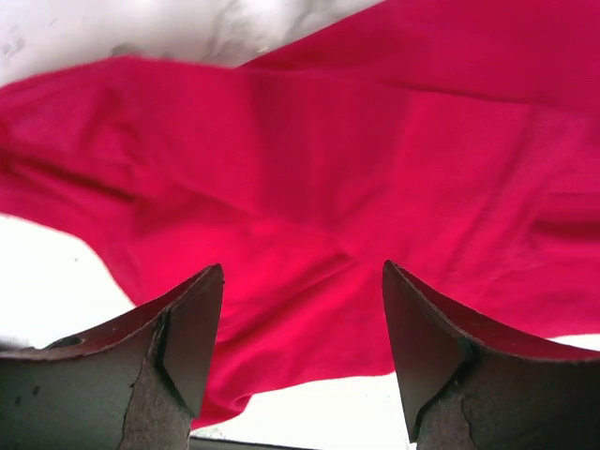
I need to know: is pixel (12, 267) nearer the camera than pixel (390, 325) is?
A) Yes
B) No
B)
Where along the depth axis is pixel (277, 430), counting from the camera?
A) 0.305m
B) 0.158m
A)
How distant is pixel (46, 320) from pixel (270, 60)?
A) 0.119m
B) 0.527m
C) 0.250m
C)
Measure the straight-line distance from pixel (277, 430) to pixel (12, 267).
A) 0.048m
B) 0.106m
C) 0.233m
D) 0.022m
C)
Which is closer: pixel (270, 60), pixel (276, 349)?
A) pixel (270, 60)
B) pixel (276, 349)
A)
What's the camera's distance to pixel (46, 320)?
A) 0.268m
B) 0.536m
A)
